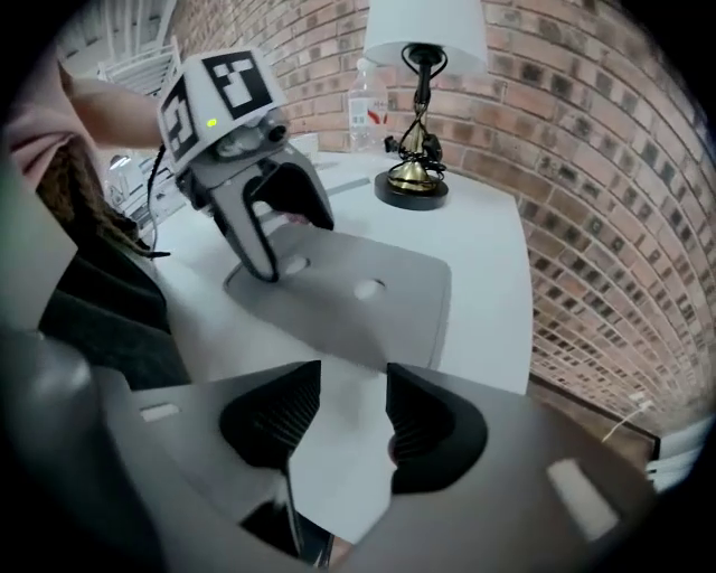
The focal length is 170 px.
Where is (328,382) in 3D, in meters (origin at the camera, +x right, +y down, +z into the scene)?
(-0.021, 0.073, 0.113)

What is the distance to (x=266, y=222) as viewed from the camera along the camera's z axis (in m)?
0.234

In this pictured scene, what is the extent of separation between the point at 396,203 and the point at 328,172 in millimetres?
218

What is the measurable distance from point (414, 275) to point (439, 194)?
17.0cm

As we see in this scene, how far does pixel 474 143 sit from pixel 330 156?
41.2 cm

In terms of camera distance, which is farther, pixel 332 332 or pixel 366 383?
pixel 332 332

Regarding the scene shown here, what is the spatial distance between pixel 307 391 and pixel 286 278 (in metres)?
0.109

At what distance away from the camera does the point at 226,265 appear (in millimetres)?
187

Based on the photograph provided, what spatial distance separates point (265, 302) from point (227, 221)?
82 mm

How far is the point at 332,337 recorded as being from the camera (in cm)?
13.5

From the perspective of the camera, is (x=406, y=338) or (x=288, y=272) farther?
(x=288, y=272)

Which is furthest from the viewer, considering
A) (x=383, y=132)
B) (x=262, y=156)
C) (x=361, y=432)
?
(x=383, y=132)

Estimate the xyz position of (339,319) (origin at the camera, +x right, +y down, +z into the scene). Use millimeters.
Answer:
(-15, 31, 140)

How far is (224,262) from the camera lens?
0.628 ft

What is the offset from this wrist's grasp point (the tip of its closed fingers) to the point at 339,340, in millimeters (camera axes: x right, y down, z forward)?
(-8, -6, 27)

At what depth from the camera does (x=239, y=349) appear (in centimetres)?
12.7

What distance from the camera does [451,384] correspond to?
0.230 feet

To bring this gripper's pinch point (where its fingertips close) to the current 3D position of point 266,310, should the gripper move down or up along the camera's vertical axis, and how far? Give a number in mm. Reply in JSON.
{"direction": "up", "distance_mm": 26}

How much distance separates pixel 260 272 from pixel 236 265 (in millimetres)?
79

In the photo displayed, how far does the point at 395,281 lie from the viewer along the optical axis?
15.5 centimetres

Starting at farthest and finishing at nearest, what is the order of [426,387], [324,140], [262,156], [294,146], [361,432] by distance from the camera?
[324,140] > [294,146] > [262,156] > [361,432] > [426,387]

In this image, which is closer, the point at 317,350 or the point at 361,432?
the point at 361,432

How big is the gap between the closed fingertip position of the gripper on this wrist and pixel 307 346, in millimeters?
46

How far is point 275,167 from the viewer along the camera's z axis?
5.33 inches

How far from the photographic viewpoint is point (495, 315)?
0.443 ft

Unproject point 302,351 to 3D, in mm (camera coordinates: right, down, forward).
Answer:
(-45, 57, 130)

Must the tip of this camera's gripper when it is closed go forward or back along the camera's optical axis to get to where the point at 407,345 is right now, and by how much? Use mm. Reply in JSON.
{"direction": "forward", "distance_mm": 23}
